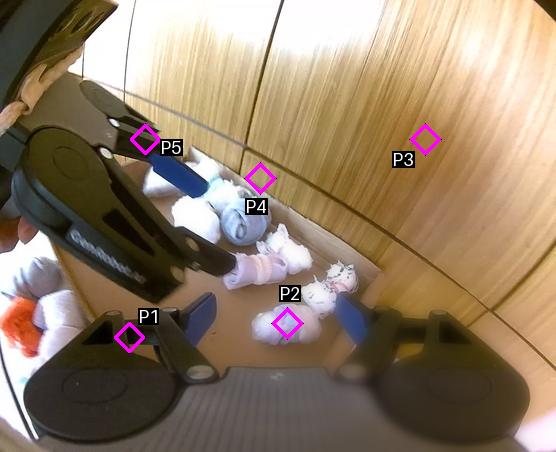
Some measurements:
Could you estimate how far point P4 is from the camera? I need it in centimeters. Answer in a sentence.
From the lens, point P4 is about 29.7 cm away.

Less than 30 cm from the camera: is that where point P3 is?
Yep.

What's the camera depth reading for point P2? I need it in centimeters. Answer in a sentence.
From where the picture was taken, point P2 is about 20.5 cm away.

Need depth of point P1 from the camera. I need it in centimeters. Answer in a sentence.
Measured from the camera, point P1 is 7.5 cm away.

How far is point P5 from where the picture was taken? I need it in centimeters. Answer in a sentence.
Seen from the camera, point P5 lies at a depth of 13.7 cm.

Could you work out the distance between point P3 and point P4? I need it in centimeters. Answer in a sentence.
The distance of point P3 from point P4 is about 18.5 cm.

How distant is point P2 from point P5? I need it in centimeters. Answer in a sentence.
A string stretched from point P5 to point P2 would measure 17.2 cm.

